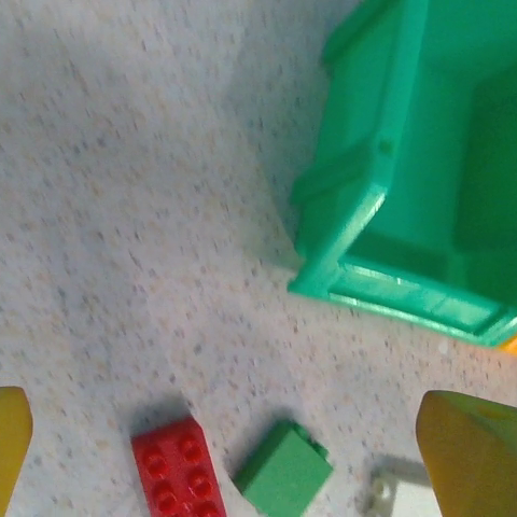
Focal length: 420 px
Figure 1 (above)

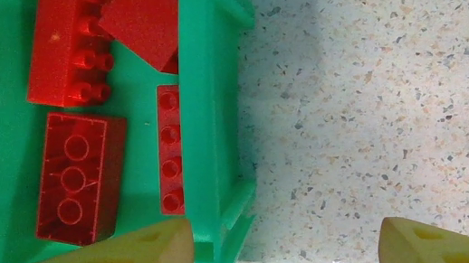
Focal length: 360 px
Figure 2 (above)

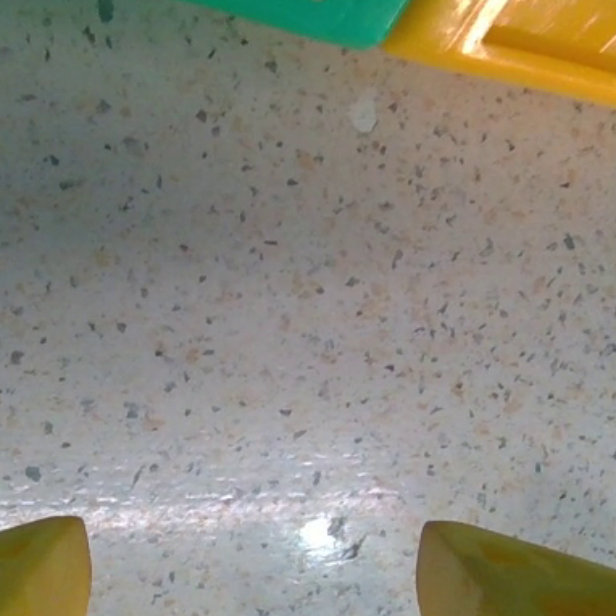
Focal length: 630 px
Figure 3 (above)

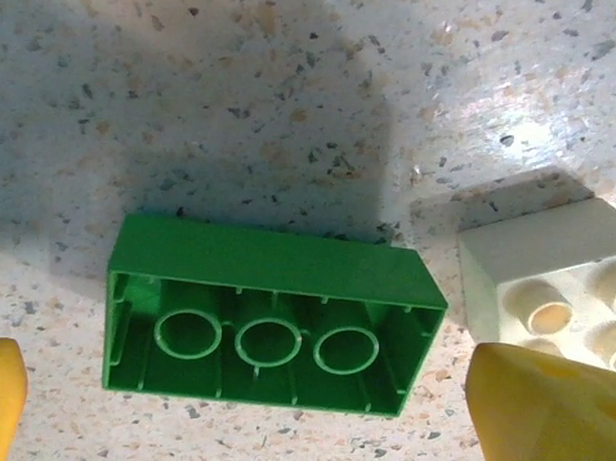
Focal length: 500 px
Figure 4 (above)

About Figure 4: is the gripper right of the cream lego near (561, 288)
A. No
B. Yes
A
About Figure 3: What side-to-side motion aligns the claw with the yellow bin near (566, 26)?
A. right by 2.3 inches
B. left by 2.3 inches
A
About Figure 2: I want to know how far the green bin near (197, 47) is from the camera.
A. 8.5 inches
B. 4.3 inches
B
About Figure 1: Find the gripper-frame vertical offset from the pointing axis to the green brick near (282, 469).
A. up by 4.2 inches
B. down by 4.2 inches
B
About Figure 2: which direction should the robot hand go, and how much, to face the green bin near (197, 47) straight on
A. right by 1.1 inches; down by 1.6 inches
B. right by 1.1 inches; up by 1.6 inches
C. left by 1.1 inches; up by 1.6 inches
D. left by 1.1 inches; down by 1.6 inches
C
